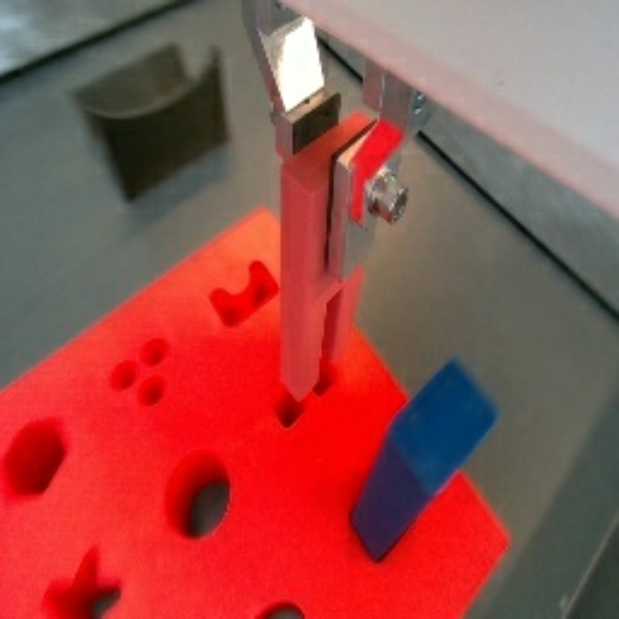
The red board at <107, 446> stays where it is. Does the dark U-shaped holder at <153, 119> need to move up or down in the image to get there? down
Which way does the red board at <107, 446> need to move relative to the camera to reach the dark U-shaped holder at <153, 119>, farther or closer? farther
Which way must the red board at <107, 446> move to be centred horizontally in the photo, right or left? right
Is the 5 cm finger gap too small to fit the dark U-shaped holder at <153, 119>? yes
For horizontal centring in the photo, must the dark U-shaped holder at <153, 119> travel left or right? right
